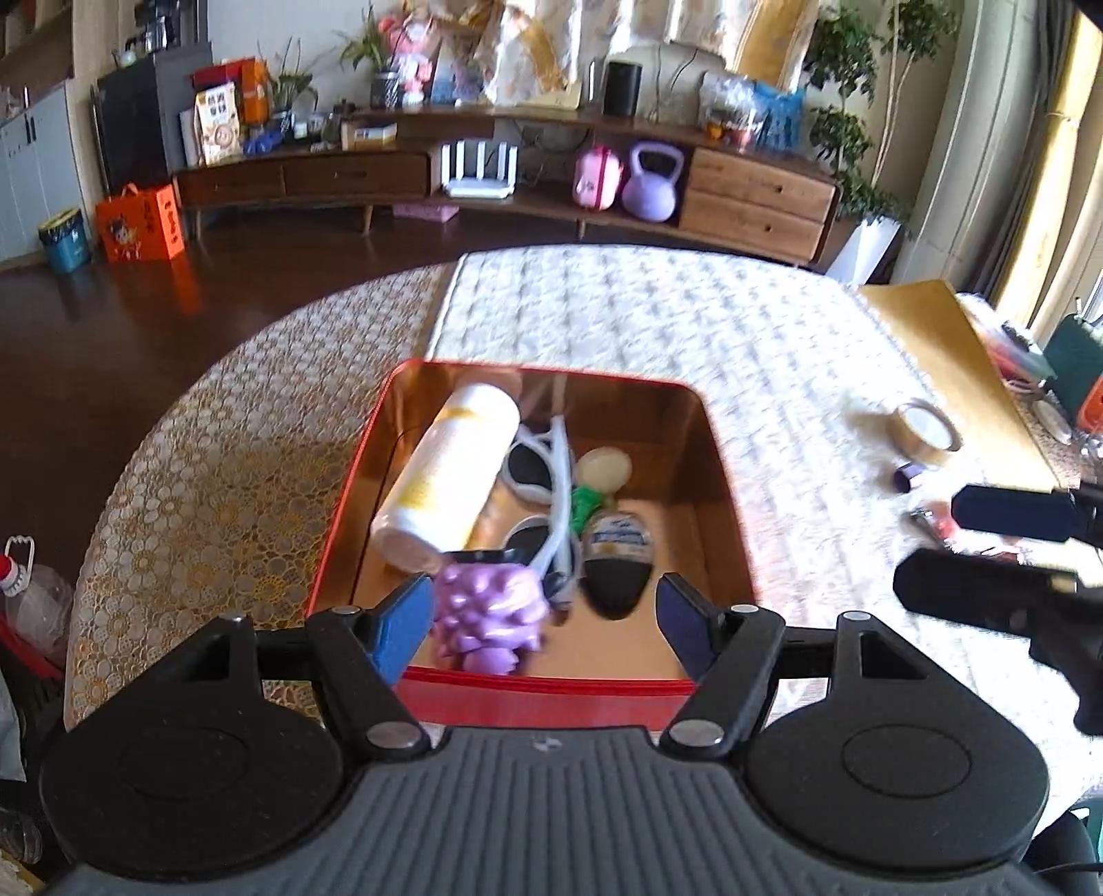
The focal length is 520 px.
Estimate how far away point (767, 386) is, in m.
0.41
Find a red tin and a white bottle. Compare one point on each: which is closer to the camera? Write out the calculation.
Red tin: pixel (538, 690), depth ≈ 17.0 cm
White bottle: pixel (449, 483), depth ≈ 24.3 cm
Depths: 17.0 < 24.3
Closer to the camera: red tin
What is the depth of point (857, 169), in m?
1.36
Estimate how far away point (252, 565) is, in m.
0.26
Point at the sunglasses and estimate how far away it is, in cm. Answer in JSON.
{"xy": [552, 497], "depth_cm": 26.9}
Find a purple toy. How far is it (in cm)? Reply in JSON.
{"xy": [487, 611], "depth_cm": 19.4}
